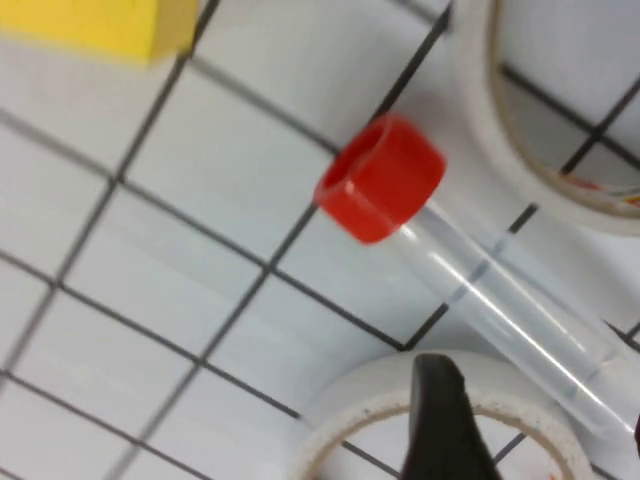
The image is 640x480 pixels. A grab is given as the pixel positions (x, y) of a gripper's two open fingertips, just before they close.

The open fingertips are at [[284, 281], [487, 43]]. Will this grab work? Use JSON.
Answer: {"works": false, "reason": "blocked"}

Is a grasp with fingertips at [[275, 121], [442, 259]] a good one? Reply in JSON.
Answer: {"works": true}

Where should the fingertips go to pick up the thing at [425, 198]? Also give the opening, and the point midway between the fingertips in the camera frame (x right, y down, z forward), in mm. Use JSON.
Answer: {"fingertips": [[314, 120], [437, 227]], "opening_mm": 41, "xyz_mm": [14, -17, 150]}

